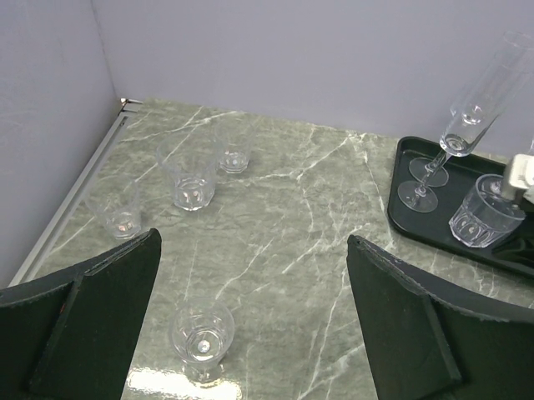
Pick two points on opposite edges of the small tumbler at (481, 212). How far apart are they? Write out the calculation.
Physical size: about 7.6 cm
Opposite edges: (469, 192), (497, 238)
Size in pixels = sqrt((497 - 469)^2 + (238 - 192)^2) = 54 px
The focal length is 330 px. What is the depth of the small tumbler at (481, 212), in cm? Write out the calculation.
Depth = focal length * physical size / size in pixels = 330 * 7.6 / 54 = 46.4 cm
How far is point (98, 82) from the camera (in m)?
0.585
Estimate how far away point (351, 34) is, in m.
0.523
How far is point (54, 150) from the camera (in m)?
0.490
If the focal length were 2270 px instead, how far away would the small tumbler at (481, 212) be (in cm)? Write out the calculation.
Depth = focal length * physical size / size in pixels = 2270 * 7.6 / 54 = 319.5 cm
